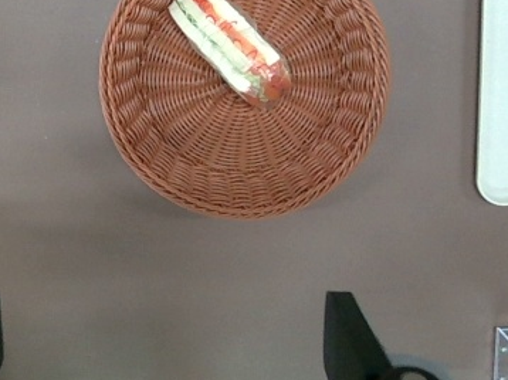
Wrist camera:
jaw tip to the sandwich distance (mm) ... 358
